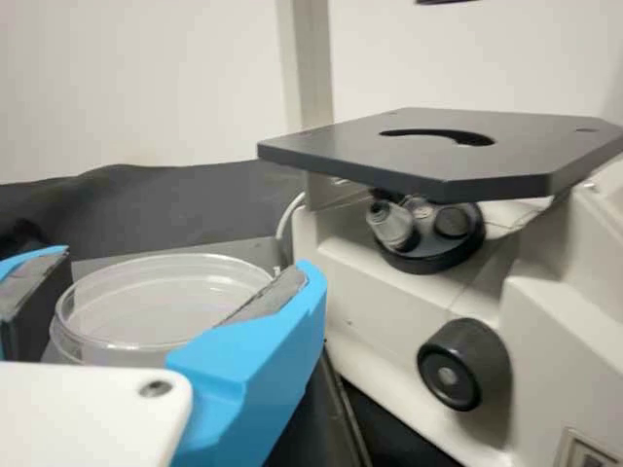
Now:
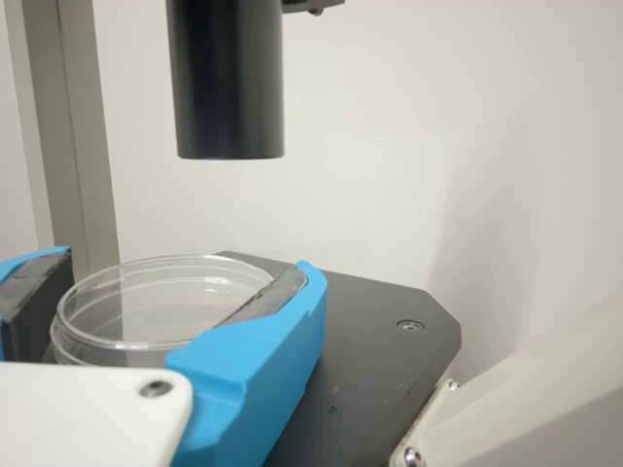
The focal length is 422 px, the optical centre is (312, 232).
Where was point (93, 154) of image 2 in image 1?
[323, 60]
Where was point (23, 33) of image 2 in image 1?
out of view
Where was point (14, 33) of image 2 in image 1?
out of view
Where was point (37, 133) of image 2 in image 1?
[293, 44]
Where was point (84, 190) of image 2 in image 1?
[316, 86]
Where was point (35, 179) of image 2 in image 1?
[288, 78]
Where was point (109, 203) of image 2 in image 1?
[329, 98]
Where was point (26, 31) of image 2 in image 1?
out of view
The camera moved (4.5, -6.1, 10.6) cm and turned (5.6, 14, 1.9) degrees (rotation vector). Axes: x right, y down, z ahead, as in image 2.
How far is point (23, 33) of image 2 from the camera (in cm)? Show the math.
Same point in image 1: out of view, so can't triangulate
Estimated depth: about 21.7 cm
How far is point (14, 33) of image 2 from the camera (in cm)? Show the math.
Same point in image 1: out of view, so can't triangulate
Estimated depth: about 22.1 cm
